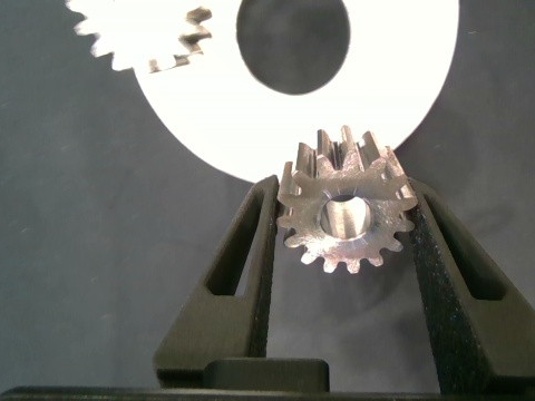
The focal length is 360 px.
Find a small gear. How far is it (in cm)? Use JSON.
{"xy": [339, 218], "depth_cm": 11.8}
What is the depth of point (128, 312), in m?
0.214
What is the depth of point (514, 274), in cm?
21.2
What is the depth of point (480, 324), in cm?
7.0
